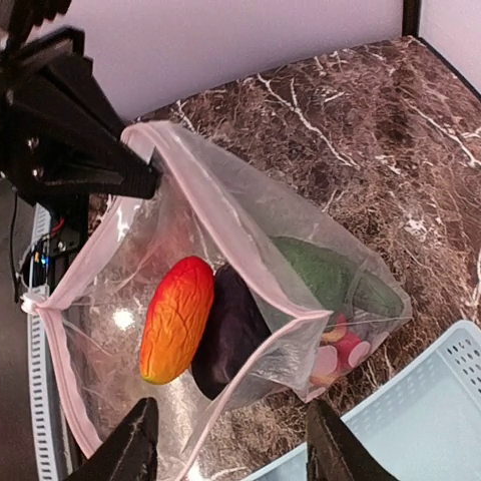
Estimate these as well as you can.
What side-to-side motion aligns the claw with the orange mango at <181, 303>?
0.034 m to the left.

How far ahead of your fingertips is the orange mango at <181, 303>, counting only the way the gripper faces?
Approximately 0.126 m.

